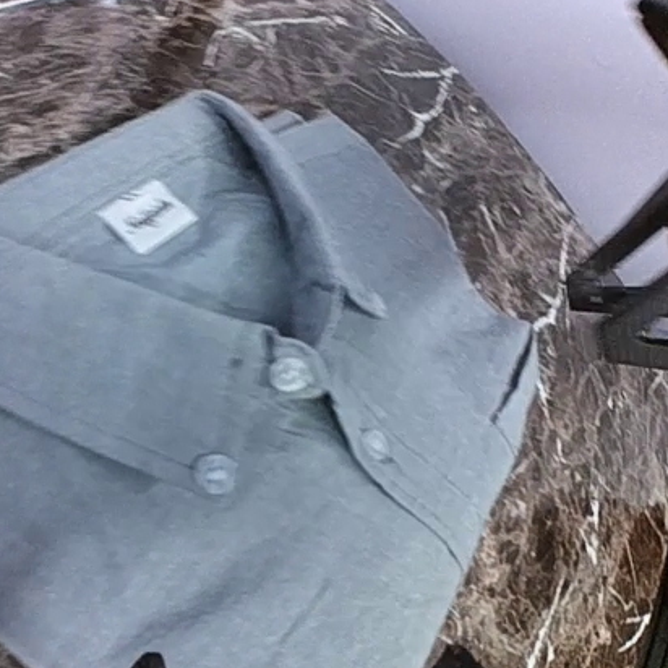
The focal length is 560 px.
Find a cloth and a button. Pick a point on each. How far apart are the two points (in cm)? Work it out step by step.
Cloth: pixel (201, 427), depth ~ 16.4 cm
Button: pixel (213, 469), depth ~ 16.2 cm
Gap in the image plane ~ 1.3 cm
Depth gap = 16.4 - 16.2 = 0.2 cm
Straight-line distance = sqrt(gap in the image plane**2 + depth gap**2) = sqrt(1.3**2 + 0.2**2) = 1.3 cm
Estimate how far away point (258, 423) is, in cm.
17.7
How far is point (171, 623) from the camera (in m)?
0.158
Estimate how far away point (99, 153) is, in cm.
19.2
